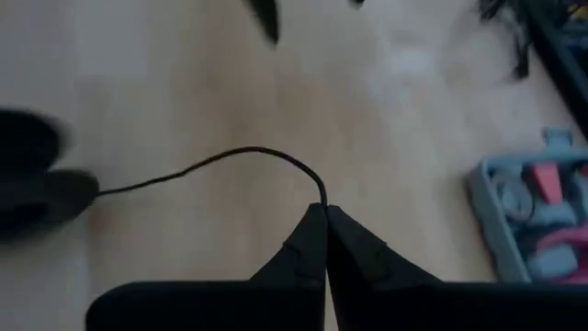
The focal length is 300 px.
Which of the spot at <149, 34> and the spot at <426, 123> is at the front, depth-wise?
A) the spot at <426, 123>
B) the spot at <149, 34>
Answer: B)
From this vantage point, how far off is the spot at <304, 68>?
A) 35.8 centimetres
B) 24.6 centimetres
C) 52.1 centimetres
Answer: B)
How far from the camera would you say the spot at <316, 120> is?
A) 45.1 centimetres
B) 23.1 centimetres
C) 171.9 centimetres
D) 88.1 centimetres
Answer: B)
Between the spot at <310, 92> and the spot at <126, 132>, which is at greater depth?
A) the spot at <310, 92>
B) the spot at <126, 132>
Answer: A)
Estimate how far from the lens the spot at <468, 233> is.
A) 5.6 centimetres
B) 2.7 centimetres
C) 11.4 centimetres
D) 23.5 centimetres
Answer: D)
